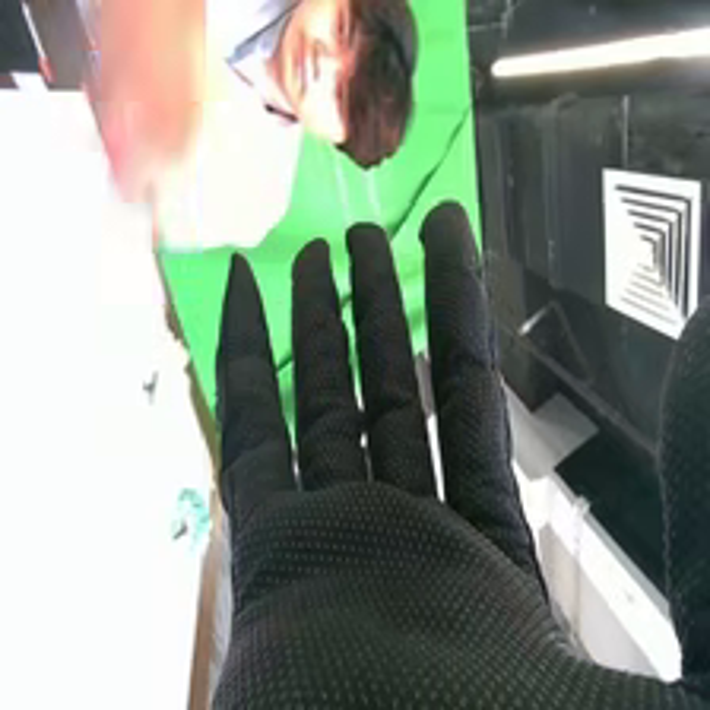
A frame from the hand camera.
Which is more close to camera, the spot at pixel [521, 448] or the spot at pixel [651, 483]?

the spot at pixel [651, 483]

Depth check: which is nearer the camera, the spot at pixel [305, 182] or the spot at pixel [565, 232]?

the spot at pixel [305, 182]

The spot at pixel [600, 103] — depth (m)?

1.55 metres

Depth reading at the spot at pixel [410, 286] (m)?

1.49 metres

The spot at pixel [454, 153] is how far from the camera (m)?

1.40 metres

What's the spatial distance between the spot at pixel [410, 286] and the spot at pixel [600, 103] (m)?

0.96 metres

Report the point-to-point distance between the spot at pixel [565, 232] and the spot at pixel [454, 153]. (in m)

0.83 metres

